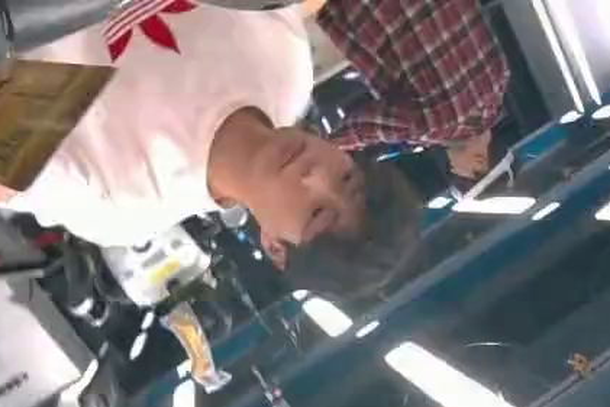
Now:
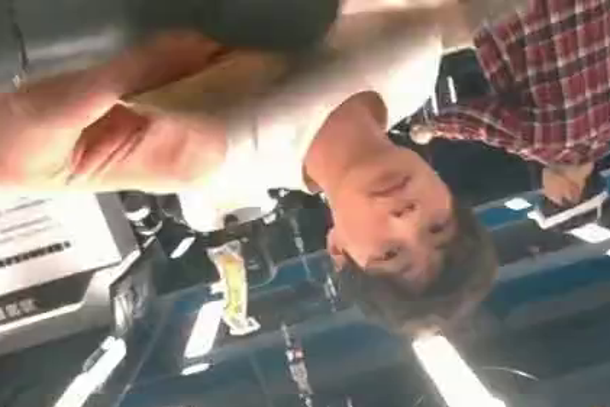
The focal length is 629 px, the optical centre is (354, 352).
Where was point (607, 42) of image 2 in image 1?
[465, 20]
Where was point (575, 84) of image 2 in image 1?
[449, 65]
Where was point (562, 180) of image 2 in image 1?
[467, 155]
